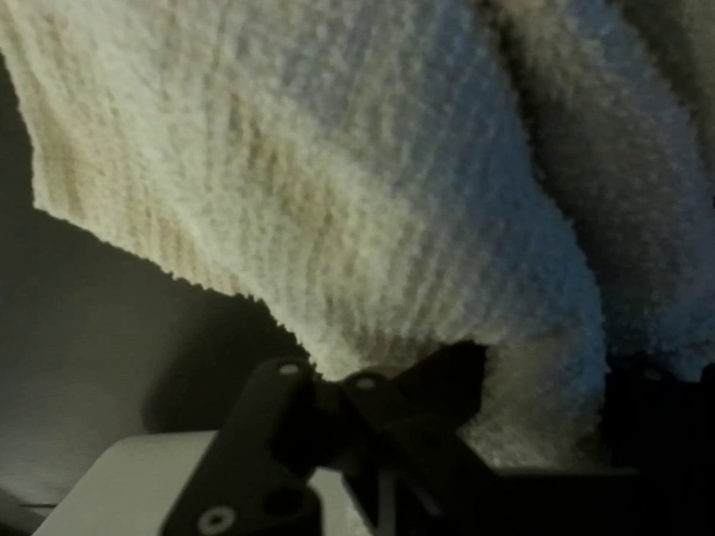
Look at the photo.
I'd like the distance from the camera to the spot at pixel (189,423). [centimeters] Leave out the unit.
27.8
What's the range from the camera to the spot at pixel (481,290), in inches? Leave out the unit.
4.7
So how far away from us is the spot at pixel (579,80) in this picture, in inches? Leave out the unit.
4.2
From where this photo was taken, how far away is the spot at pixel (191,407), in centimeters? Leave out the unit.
26.6
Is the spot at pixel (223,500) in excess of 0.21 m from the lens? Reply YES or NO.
NO
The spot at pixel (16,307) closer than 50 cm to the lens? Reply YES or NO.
YES
